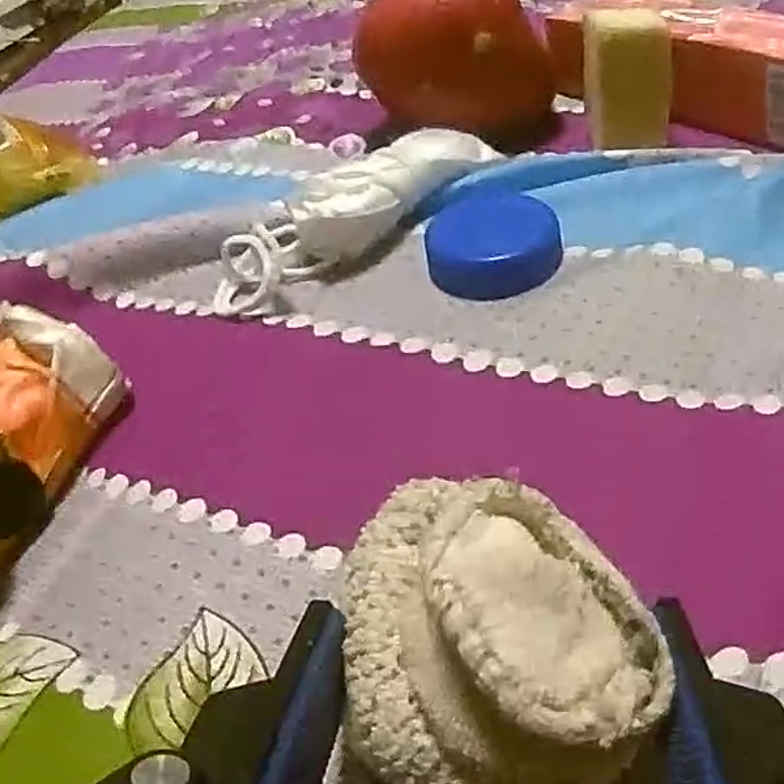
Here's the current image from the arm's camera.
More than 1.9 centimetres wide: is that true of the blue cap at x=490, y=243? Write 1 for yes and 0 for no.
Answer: 1
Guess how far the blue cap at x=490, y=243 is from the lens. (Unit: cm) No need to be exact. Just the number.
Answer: 21
